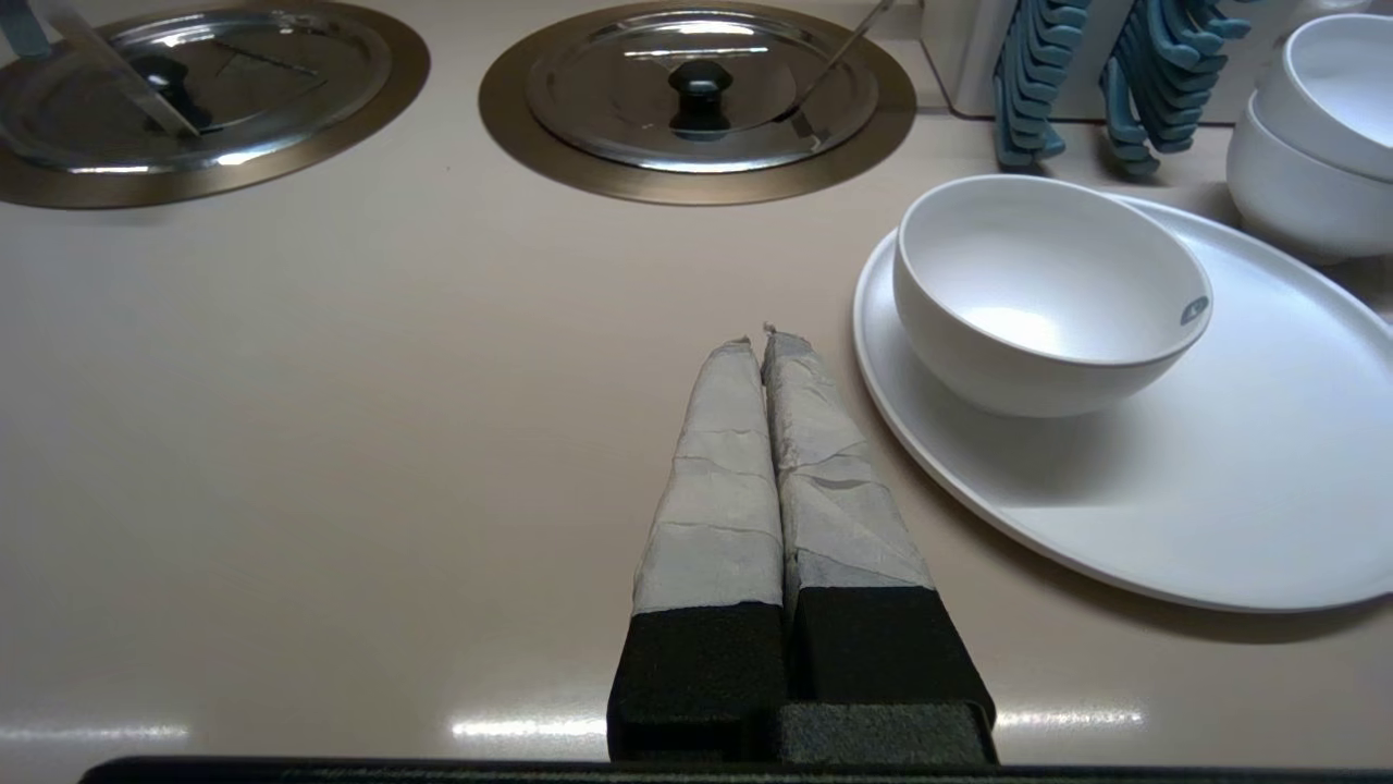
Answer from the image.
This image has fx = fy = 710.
Find the distance between the white bowl and the camera. Answer: Roughly 12.7 inches.
Before I pick it up, is the white bowl wider than 2 inches? Answer: yes
Distance from the white bowl to the white plate? Answer: About 4.5 inches, straight-line.
